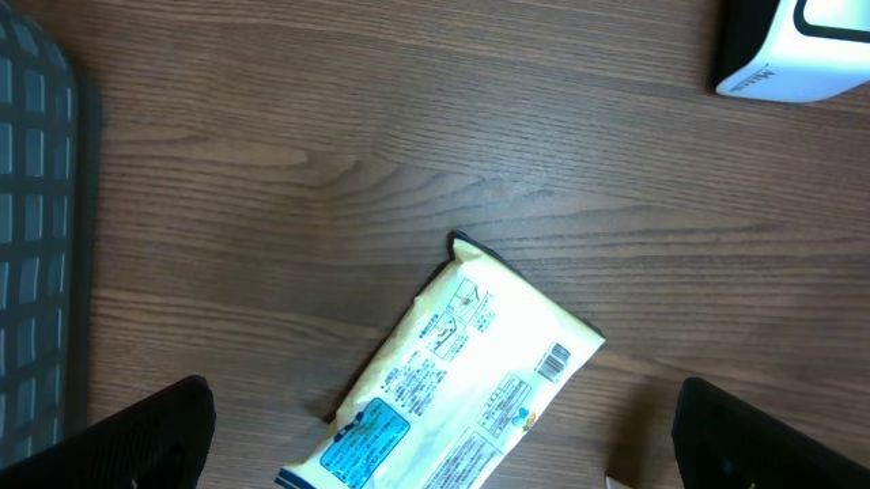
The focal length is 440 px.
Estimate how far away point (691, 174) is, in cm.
34.7
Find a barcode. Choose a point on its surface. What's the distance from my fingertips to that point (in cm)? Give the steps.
Where the fingertips would meet: pixel (432, 402), depth ≈ 9.5 cm
Barcode: pixel (553, 364), depth ≈ 30.9 cm
Ahead = object depth - fingertip depth = 30.9 - 9.5 = 21.4 cm
Right of the fingertips ≈ 8.3 cm
Down from the fingertips ≈ 5.0 cm
Total distance = √(ahead² + right² + down²) = √(21.4² + 8.3² + 5.0²) = 23.5 cm
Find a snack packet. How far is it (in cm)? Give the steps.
Location: (484, 351)
Opposite edges: (373, 359), (504, 456)
Span in pixels = √((504 - 373)² + (456 - 359)²) = 163 px
Real span ≈ 11.5 cm
Distance from the camera = focal length · real span / span in pixels = 440 · 11.5 / 163 = 31.0 cm
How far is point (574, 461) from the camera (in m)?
0.359
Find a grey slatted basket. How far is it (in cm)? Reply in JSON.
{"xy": [49, 99], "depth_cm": 25.5}
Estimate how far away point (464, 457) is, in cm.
30.4
